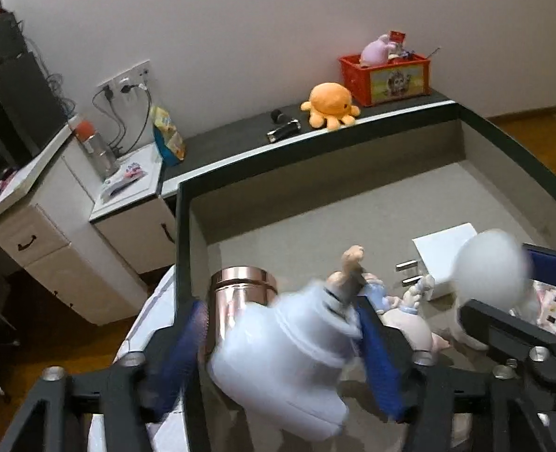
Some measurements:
Input: I'm wondering how far point (102,229) is from point (144,223). [cm]
Output: Best guess: 17.2 cm.
Input: Work out how far point (263,100) is from the camera's viewpoint. [cm]
Output: Somewhere near 112.4 cm.
Input: What's the range from the camera to point (44,334) (cm)?
Output: I'd say 109.9 cm.
Input: does point (339,118) sit closer to the lens than point (207,230) does
Output: no
Input: Tell me the distance from the viewpoint to point (102,229). [cm]
Output: Roughly 90.9 cm.
Input: Looking at this photo, what's the depth of point (488,156) (cm)?
Output: I'd estimate 21.2 cm.
Input: What's the range from the camera to point (144,223) (cm)?
Output: Point (144,223) sits about 94.2 cm away.
